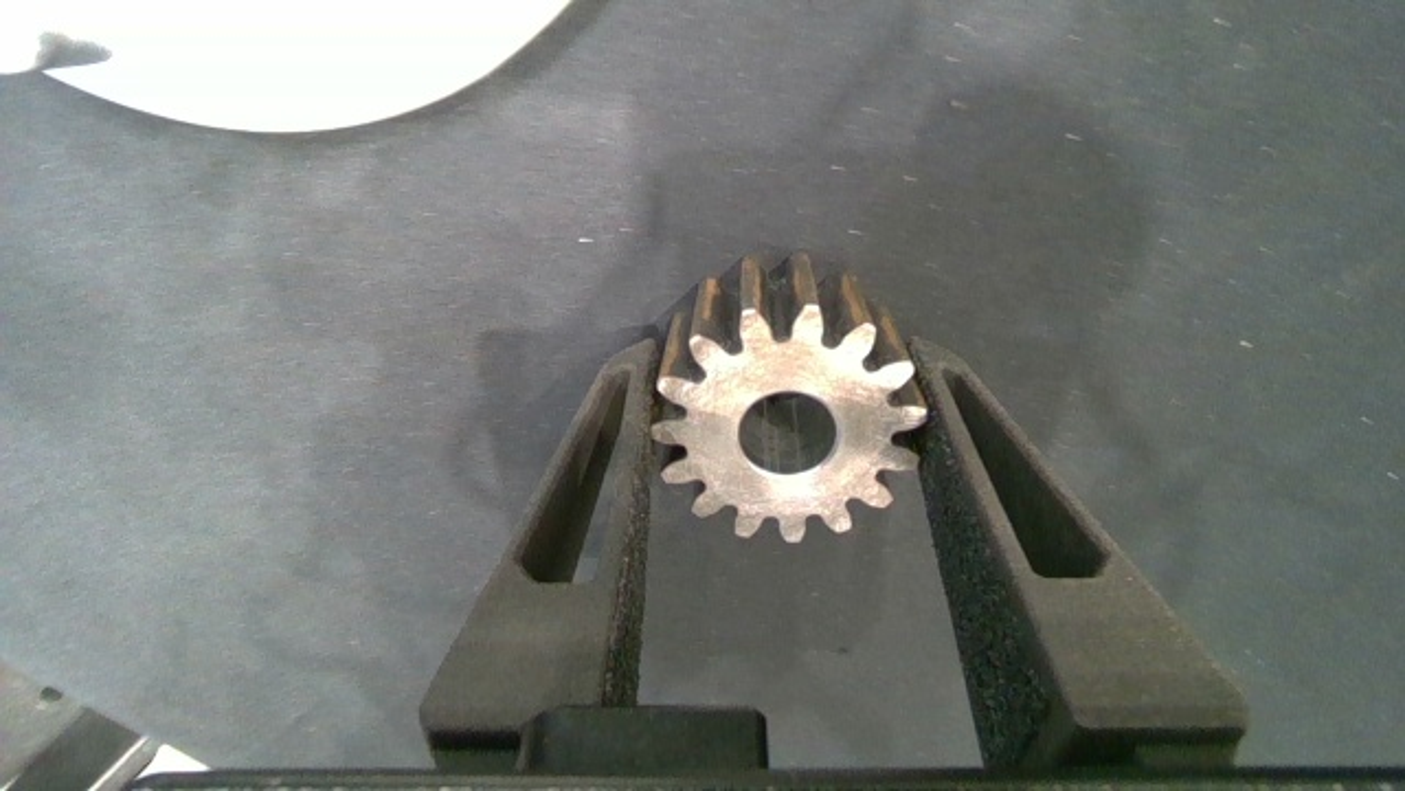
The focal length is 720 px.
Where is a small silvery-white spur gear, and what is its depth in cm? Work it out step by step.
Pixel: (813, 376)
Opposite edges: (660, 379), (925, 414)
Size in pixels = √((925 − 660)² + (414 − 379)²) = 267 px
Physical size ≈ 4.0 cm
Distance = focal length × physical size / size in pixels = 720 × 4.0 / 267 = 10.8 cm
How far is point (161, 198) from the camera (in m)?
0.12
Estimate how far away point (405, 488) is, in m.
0.15
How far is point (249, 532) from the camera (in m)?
0.16
